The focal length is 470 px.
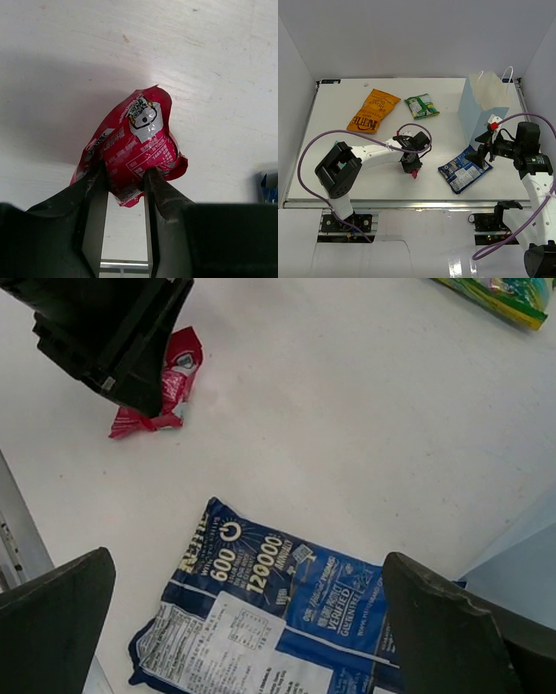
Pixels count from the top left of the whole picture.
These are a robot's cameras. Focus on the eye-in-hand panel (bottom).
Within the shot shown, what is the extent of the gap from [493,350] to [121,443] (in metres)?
0.326

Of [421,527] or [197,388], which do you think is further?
[197,388]

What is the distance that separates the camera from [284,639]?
30.5 centimetres

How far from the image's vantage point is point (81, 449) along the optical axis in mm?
398

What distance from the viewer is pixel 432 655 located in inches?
4.20

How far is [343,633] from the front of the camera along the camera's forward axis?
1.004 feet

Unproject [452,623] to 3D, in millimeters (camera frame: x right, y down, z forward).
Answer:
(36, 28, 96)

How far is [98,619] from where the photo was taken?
135mm

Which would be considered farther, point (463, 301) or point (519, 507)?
point (463, 301)

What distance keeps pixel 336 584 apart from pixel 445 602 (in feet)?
0.729

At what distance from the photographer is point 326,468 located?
37.7cm

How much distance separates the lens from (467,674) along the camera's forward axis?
8.8 cm

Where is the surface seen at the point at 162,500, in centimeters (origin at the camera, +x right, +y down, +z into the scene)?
(-9.4, 1.2, 37.6)

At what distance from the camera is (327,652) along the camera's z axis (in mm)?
300

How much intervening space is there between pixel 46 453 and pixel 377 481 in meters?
0.280

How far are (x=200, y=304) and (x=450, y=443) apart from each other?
0.260 metres

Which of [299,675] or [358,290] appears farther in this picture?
[358,290]

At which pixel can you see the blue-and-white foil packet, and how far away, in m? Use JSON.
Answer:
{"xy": [279, 635], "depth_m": 0.306}
